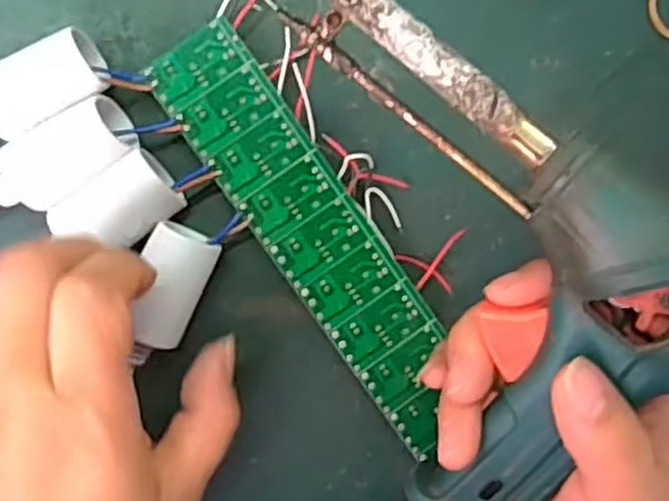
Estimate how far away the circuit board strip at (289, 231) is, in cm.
31.1
